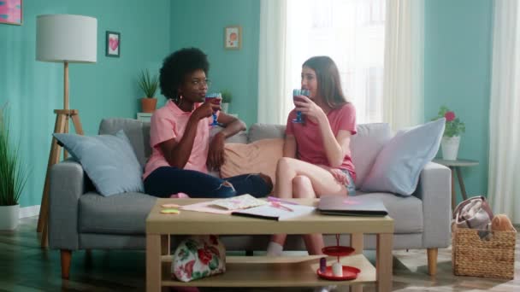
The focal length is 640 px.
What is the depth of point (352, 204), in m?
2.387
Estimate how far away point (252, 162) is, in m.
3.609
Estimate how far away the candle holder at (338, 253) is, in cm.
244.5
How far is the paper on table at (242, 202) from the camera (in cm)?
252.1
